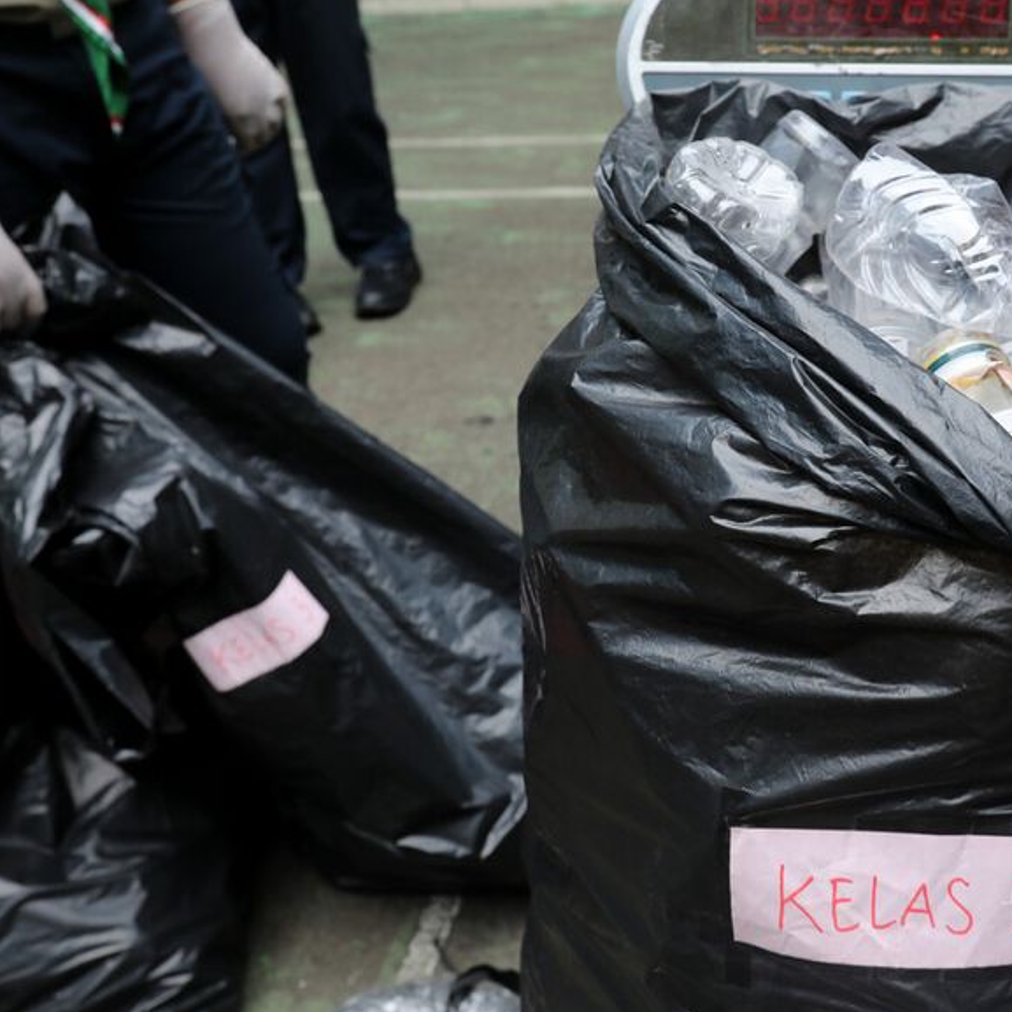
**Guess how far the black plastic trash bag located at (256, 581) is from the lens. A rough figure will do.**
1.3m

